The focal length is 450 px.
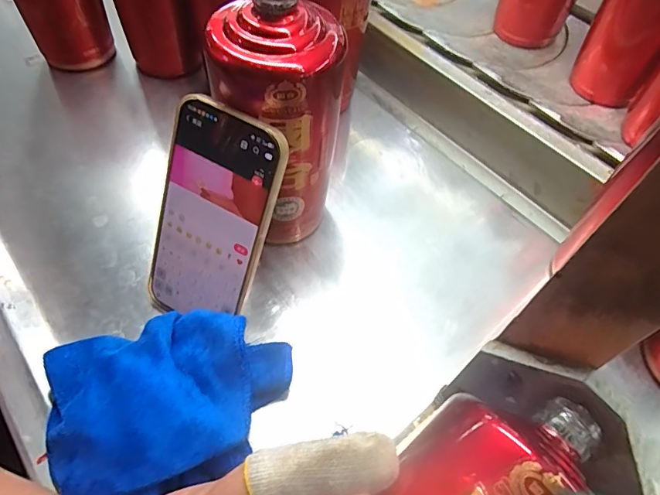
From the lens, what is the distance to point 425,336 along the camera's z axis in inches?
13.52

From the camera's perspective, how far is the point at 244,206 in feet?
0.922

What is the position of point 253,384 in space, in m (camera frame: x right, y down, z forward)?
(-0.051, 0.090, 0.297)

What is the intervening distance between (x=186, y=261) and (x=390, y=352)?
0.163m

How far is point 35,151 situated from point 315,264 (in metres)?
0.286

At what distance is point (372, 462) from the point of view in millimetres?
185

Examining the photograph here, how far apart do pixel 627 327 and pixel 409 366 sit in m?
0.175

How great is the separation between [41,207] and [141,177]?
8.6 cm

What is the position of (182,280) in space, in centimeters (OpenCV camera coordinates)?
(-10.6, 2.4, 32.4)

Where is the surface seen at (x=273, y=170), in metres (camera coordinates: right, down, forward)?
(-0.033, -0.045, 0.266)

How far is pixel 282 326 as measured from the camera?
347 mm

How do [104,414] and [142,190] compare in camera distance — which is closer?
[104,414]

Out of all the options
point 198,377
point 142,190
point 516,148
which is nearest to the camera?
point 198,377

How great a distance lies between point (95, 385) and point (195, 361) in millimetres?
58

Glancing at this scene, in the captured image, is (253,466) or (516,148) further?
(516,148)

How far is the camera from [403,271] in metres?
0.380

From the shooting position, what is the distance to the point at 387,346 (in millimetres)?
341

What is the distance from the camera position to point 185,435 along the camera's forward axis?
252 millimetres

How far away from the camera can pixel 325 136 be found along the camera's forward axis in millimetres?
305

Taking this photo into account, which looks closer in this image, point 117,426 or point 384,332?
point 117,426

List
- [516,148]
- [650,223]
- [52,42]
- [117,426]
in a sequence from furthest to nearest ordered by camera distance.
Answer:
1. [52,42]
2. [516,148]
3. [117,426]
4. [650,223]

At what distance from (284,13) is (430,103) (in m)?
0.291

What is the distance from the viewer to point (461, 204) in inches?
16.69
